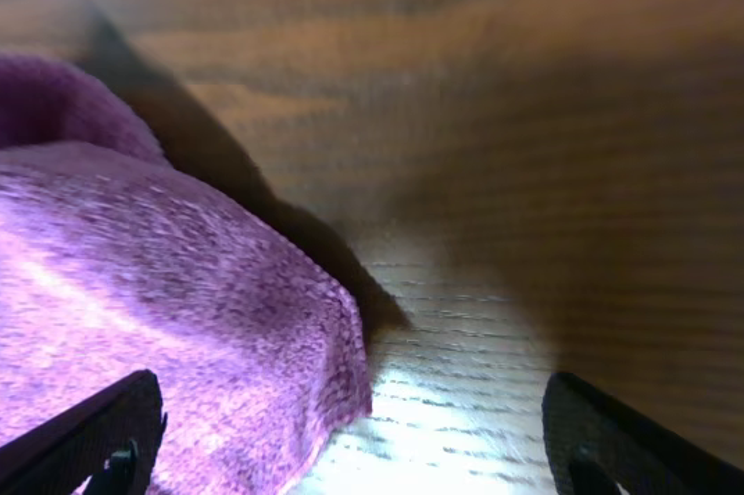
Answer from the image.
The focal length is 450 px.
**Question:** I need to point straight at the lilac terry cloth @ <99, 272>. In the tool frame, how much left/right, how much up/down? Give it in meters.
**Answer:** left by 0.056 m, up by 0.023 m

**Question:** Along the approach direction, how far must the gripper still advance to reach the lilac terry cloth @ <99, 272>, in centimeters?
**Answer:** 1.7 cm

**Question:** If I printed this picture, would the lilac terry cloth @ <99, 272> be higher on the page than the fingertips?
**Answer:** yes

